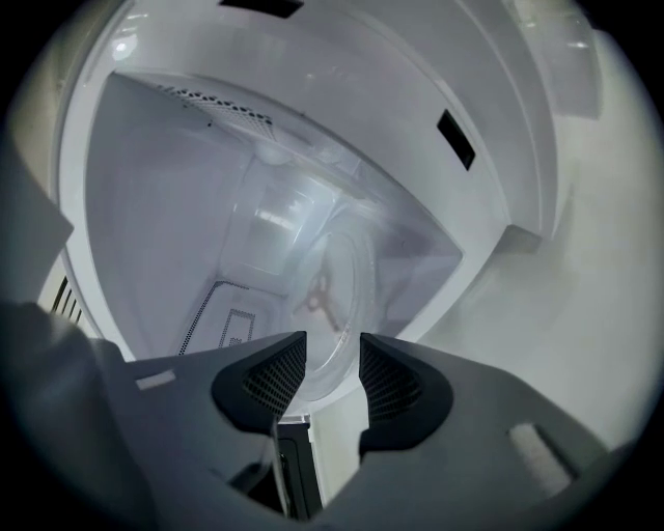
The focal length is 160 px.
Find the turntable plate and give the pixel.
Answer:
(333, 263)

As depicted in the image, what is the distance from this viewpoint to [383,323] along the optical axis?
0.114m

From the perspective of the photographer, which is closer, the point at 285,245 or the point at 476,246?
the point at 476,246

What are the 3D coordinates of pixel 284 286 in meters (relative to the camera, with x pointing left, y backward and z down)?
(0.124, -0.388, 0.064)

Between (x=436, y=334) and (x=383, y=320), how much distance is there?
0.056 meters

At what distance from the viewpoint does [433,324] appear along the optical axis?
3.97 inches

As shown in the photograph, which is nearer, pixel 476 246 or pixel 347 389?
pixel 476 246

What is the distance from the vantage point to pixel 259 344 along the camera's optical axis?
7.2 centimetres

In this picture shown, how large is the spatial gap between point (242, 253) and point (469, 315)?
39.1 cm

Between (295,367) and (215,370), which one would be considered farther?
(295,367)

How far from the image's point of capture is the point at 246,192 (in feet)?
0.856

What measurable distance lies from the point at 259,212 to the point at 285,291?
0.680 ft

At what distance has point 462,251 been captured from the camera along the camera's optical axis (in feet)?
0.240

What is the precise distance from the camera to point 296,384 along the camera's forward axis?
0.084m

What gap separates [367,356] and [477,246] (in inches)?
3.65

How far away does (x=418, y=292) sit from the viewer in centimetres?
9.5

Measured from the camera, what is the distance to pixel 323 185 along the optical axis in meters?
0.287

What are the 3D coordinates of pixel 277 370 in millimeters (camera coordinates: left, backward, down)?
(28, -67, 54)
